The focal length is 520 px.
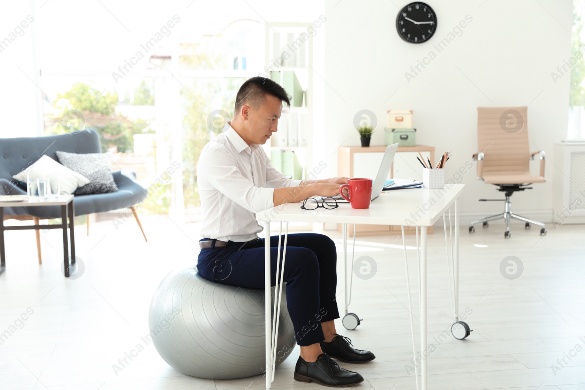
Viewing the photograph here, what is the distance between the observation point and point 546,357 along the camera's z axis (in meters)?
2.17

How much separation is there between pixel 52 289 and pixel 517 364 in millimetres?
2545

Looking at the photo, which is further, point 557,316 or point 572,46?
point 572,46

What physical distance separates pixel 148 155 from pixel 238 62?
4.08ft

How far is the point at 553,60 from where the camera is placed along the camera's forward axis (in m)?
4.87

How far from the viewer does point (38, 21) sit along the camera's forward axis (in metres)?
4.71

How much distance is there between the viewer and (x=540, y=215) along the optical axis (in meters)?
5.04

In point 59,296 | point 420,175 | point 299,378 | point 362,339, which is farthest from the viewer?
point 420,175

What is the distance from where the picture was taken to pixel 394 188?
224cm

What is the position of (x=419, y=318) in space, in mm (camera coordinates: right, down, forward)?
(639, 622, 2637)

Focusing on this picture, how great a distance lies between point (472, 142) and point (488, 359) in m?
3.10

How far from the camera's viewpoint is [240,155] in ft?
6.74

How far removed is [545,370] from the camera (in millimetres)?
2061

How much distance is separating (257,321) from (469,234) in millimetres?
3061

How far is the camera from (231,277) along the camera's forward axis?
1.95 metres

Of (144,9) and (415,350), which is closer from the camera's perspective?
(415,350)

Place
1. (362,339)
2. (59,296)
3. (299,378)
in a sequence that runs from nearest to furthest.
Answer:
(299,378), (362,339), (59,296)

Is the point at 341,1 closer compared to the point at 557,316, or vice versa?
the point at 557,316

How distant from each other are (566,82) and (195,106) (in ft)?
11.5

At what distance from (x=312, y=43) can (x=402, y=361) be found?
10.9 feet

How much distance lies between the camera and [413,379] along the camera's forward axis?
6.57 feet

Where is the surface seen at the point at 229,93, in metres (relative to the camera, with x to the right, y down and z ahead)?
(-0.59, -0.96, 4.96)

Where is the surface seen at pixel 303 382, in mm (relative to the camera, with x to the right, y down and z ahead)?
(41, 705, 1970)
